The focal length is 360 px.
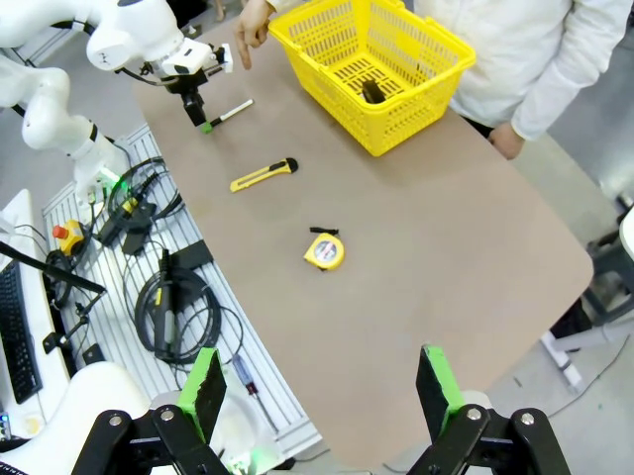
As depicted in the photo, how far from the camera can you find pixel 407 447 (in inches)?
19.82

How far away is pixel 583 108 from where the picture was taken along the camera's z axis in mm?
1741

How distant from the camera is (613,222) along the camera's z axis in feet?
4.854

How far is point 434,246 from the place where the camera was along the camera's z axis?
0.615 m

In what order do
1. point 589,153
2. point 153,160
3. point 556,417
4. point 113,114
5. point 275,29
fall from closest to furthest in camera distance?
point 275,29 → point 153,160 → point 556,417 → point 589,153 → point 113,114

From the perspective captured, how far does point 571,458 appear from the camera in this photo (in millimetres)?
1127

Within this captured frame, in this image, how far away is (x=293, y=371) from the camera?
0.574m

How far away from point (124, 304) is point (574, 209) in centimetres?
201.1

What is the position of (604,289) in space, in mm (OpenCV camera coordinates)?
(1402, 212, 1346)

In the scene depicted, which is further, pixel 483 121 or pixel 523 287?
pixel 483 121

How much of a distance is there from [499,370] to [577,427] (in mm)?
1261

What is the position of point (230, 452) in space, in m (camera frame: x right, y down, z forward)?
(-0.167, 0.397, 0.599)

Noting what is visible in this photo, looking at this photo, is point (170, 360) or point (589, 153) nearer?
point (170, 360)

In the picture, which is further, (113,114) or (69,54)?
(69,54)

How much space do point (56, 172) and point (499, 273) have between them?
272.8 cm

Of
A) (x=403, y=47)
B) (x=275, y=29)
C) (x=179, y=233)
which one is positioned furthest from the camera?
(x=179, y=233)

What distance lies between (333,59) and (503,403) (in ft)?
4.734

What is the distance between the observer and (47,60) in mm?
2975

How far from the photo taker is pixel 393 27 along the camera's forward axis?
0.660 m

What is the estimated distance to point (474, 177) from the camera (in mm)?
651

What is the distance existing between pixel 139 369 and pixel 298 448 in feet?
1.370

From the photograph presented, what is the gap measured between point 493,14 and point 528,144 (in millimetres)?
1491

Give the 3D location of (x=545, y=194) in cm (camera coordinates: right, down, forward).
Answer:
(118.6, -26.9, 160.0)
